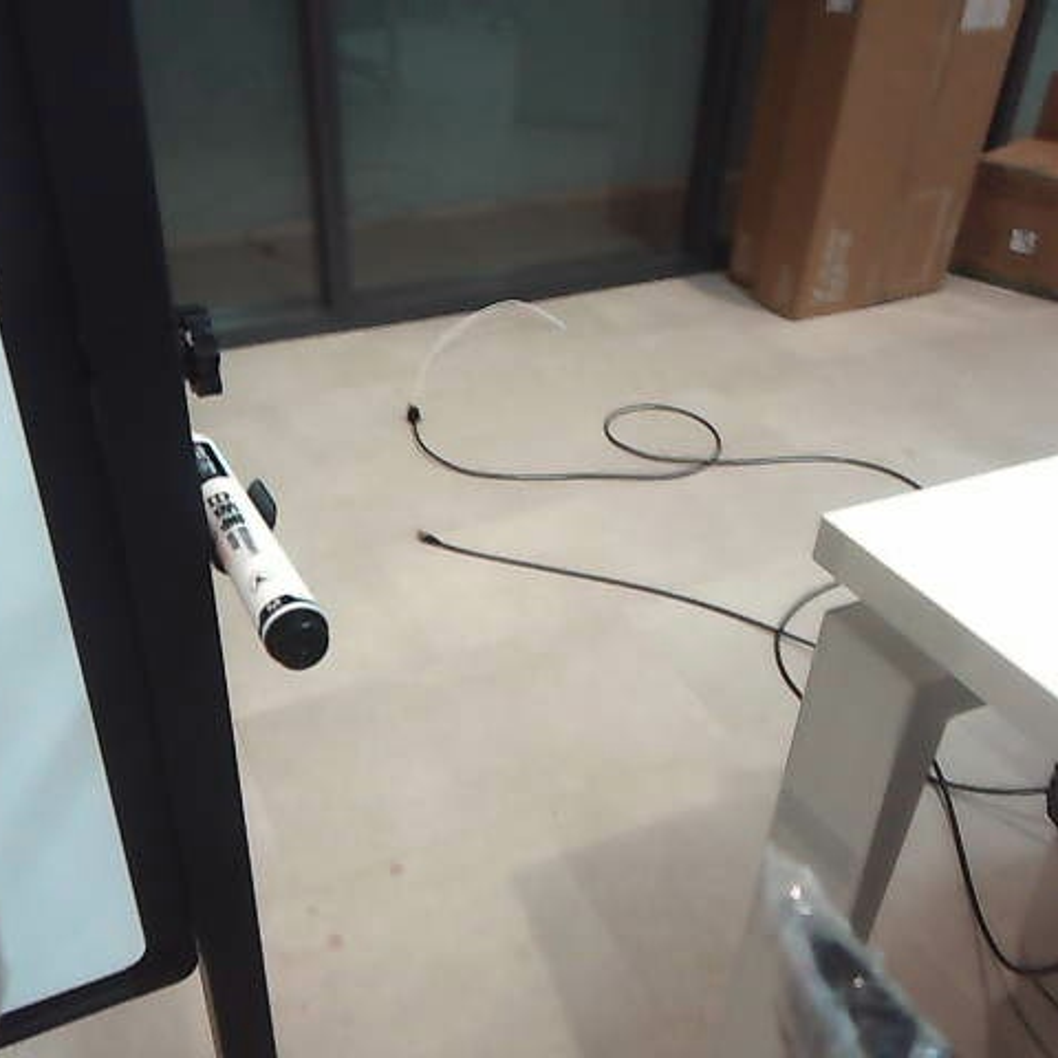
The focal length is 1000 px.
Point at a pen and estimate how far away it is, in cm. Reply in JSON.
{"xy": [261, 580], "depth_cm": 23.7}
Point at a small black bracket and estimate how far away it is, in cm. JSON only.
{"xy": [201, 351], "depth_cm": 24.3}
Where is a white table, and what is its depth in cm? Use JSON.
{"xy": [1010, 585], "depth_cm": 41.0}
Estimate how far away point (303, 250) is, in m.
2.297
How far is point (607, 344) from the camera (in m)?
2.437
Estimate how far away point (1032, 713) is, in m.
0.368
